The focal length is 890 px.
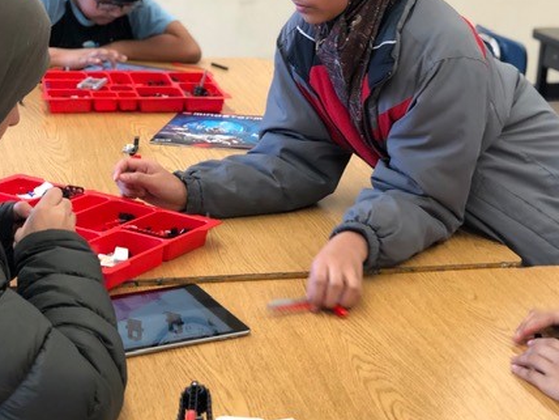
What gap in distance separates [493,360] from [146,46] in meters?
1.90

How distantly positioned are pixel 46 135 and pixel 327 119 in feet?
2.32

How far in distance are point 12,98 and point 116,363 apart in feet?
1.12

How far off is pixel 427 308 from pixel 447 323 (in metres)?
0.05

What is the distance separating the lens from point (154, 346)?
116 cm

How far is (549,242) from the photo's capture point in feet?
5.18

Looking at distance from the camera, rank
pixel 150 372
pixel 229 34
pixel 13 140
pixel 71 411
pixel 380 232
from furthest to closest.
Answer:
1. pixel 229 34
2. pixel 13 140
3. pixel 380 232
4. pixel 150 372
5. pixel 71 411

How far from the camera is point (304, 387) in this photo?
109cm

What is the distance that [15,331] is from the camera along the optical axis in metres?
0.92

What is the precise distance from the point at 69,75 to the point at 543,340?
1611mm

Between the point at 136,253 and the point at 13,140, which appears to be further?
the point at 13,140

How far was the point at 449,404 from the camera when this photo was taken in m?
1.07

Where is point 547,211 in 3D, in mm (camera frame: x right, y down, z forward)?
(484, 2, 1597)

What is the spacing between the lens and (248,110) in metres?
2.36

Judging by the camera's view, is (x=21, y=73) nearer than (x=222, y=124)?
Yes

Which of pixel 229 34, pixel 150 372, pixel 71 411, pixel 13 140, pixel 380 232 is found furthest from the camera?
pixel 229 34

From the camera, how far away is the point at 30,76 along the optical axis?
1087mm

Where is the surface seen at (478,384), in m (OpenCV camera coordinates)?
(0.25, 0.22, 1.11)

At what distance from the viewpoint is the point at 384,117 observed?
4.98 ft

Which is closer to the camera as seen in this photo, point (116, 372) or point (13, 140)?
point (116, 372)

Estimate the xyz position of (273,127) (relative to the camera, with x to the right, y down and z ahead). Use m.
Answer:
(-0.01, -0.16, 1.75)

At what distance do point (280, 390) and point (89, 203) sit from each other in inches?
24.7

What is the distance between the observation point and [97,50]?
2.55 m
